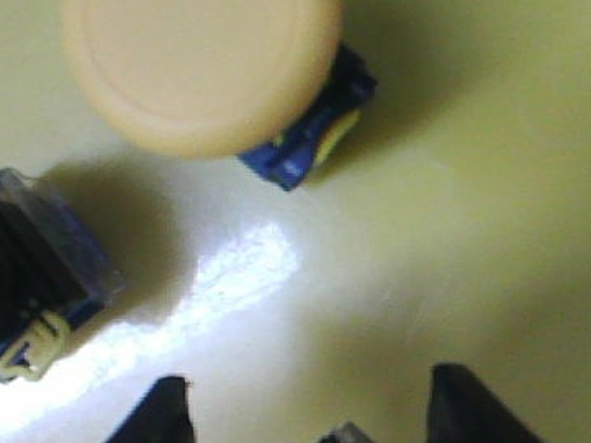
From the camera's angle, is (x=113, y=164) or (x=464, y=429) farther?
(x=113, y=164)

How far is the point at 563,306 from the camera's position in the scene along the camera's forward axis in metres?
0.178

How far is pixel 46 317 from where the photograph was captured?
0.153 meters

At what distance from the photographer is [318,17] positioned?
0.111m

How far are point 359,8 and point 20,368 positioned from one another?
106 mm

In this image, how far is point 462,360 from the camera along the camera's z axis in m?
0.181

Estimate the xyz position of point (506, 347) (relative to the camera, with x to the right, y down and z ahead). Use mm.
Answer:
(47, 28, 180)

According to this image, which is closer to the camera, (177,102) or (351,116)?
(177,102)

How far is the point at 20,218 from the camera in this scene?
0.523 ft

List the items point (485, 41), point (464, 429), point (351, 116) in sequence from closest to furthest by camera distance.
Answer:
point (464, 429)
point (351, 116)
point (485, 41)

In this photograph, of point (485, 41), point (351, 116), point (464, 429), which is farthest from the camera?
point (485, 41)

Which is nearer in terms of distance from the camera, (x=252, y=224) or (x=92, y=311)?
(x=92, y=311)

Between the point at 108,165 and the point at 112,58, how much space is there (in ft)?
0.266

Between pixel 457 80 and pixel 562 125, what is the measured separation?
0.025m

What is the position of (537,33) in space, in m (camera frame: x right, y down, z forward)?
(0.054, -0.042, 0.180)

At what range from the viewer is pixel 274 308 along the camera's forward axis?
186 millimetres

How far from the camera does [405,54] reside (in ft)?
0.601

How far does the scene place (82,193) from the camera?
0.191 metres

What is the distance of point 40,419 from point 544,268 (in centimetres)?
12.2

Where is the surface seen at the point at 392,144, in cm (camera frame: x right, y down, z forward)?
(2.2, -1.8, 18.4)

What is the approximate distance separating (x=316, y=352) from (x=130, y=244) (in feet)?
0.166

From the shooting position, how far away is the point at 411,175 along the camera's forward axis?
18.3 cm

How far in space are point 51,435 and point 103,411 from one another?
14 millimetres
